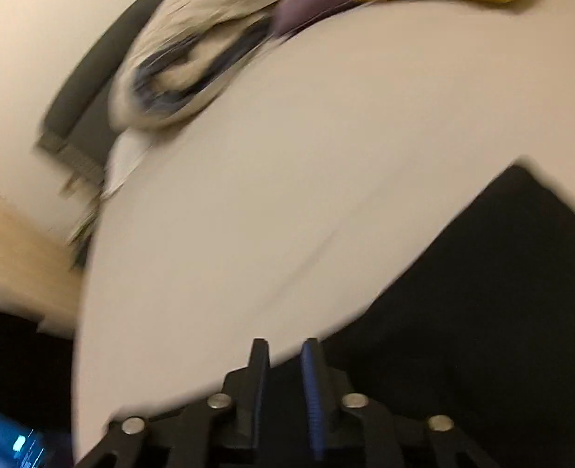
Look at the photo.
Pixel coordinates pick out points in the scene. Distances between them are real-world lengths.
Input: Point (119, 161) and point (417, 84): distance?
Output: ~123.9cm
Input: Of point (82, 237) and point (390, 179), which has the smaller depth?
Output: point (390, 179)
Input: I want to know how far point (82, 237) is from point (390, 179).
Output: ~176.4cm
Input: depth from camera for point (60, 141)
Output: ~120.0cm
Input: closer one? point (119, 161) / point (204, 305)
Output: point (204, 305)
Input: From where this photo was taken, how far away is point (417, 84)?
Output: ~24.6cm
Input: Tell me the distance from the viewpoint to point (274, 200).
Output: ~27.6cm
